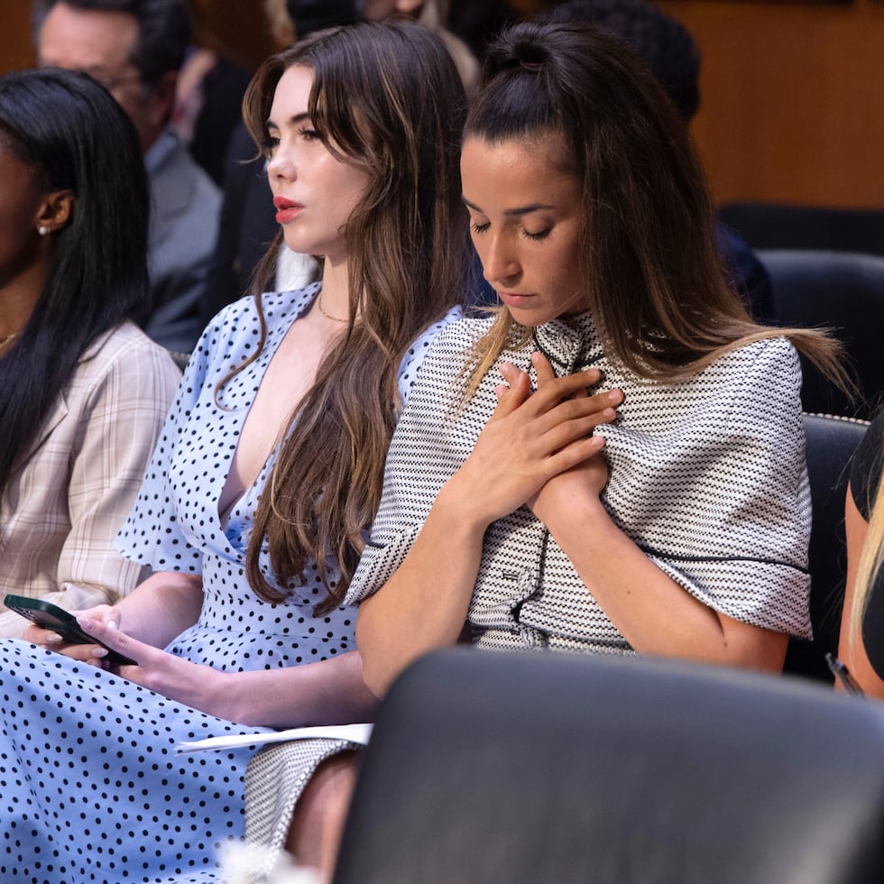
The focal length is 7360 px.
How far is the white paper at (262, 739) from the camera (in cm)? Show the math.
Opposite edges: (180, 744), (370, 735)
Actual size ~ 17.2 cm
Size in pixels = sqrt((370 - 180)**2 + (744 - 735)**2) = 190 px
Depth = focal length * actual size / size in pixels = 7360 * 17.2 / 190 = 666.3 cm
